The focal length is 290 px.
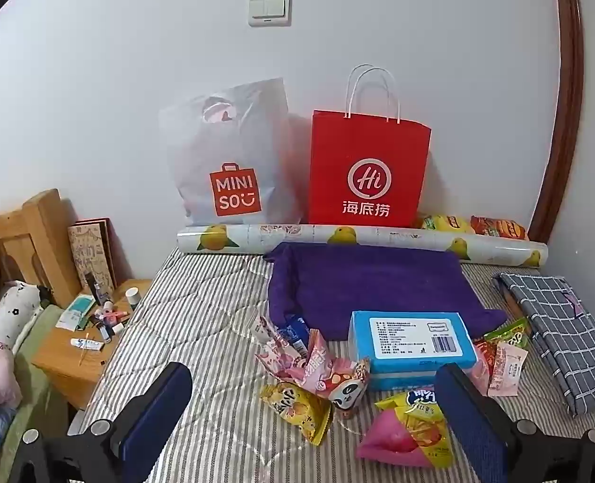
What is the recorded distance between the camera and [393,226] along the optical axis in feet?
1.925

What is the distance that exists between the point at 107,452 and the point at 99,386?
35.8cm

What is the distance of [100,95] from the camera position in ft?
1.801

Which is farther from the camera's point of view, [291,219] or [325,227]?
[291,219]

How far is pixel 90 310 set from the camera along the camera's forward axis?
64.9 cm

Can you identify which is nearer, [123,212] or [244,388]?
[244,388]

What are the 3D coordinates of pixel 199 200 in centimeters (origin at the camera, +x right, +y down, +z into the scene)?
(-19.4, -8.5, 55.3)

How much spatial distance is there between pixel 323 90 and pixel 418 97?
0.701 feet

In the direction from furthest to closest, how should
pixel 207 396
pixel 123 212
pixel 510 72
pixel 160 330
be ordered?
pixel 123 212
pixel 510 72
pixel 160 330
pixel 207 396

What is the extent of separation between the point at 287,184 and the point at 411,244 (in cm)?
26.9

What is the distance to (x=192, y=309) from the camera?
0.440 metres

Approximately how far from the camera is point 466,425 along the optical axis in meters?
0.068

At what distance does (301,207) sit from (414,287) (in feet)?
0.933

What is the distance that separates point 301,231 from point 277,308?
196 millimetres

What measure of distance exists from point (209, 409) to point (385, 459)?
20.6cm

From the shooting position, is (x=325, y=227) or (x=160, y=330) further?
(x=325, y=227)

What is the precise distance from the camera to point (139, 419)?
0.208 feet

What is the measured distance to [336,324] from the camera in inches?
15.68

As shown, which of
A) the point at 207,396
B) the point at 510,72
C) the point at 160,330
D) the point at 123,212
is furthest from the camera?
the point at 123,212

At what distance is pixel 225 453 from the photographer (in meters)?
0.239

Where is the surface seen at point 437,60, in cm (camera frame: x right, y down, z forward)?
(30.2, -42.5, 51.2)

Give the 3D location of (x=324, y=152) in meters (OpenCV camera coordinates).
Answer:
(0.048, -0.166, 0.522)

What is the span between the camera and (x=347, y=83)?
1.826 ft
